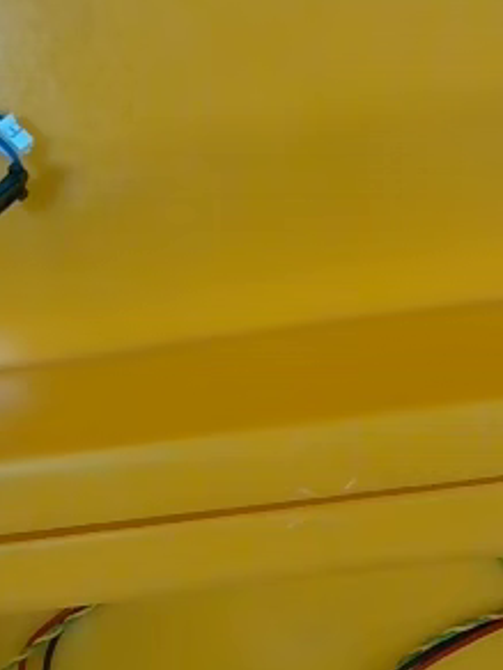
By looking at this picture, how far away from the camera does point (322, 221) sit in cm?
22.1

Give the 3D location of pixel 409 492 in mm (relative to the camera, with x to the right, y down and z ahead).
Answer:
(30, 30, 167)

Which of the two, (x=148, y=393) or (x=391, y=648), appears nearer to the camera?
(x=148, y=393)

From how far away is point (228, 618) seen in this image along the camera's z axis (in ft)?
0.81

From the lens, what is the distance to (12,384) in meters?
0.23

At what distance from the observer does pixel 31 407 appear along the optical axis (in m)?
0.20

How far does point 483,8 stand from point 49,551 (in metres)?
0.15

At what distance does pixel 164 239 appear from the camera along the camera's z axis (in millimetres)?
226

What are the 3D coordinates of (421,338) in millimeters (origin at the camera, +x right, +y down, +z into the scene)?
(39, 1, 207)

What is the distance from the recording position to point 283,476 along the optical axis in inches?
6.64

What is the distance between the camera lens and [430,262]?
8.69 inches

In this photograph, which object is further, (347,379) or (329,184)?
(329,184)

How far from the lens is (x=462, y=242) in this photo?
21.9 centimetres

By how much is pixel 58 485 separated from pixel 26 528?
0.038ft

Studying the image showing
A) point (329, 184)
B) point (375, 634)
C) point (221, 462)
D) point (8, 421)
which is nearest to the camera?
point (221, 462)

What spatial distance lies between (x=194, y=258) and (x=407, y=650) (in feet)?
0.40

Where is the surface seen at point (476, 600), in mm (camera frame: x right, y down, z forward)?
(61, 72, 239)

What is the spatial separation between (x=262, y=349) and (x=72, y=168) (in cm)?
6.4

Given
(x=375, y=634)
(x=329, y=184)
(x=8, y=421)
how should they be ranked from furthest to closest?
(x=375, y=634) > (x=329, y=184) > (x=8, y=421)

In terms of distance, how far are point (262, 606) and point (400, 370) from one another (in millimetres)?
93

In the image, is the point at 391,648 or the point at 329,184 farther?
the point at 391,648

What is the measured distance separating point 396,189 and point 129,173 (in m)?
0.06

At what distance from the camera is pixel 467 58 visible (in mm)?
210
